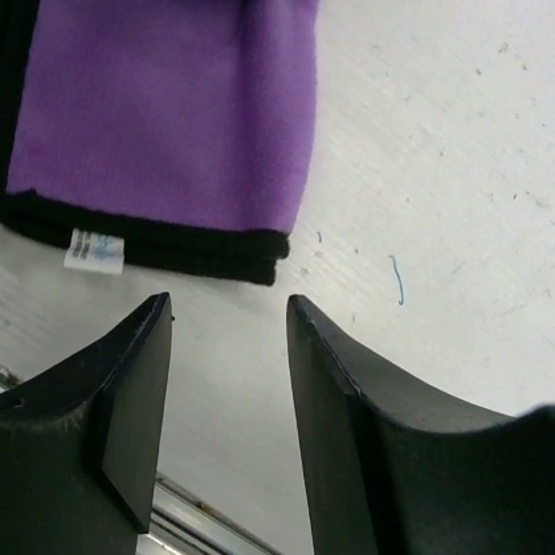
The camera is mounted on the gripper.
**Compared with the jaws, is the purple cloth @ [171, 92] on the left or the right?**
left

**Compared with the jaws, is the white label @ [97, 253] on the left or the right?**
left

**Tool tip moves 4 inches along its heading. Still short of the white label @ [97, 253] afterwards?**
No.

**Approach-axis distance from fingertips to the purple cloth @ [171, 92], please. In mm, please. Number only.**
103

